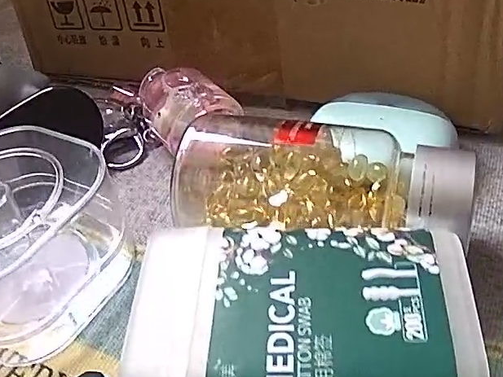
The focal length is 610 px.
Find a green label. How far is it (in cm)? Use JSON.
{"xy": [329, 324], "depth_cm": 13.8}
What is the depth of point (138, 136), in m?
0.262
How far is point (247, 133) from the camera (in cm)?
19.1
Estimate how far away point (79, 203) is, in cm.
17.9
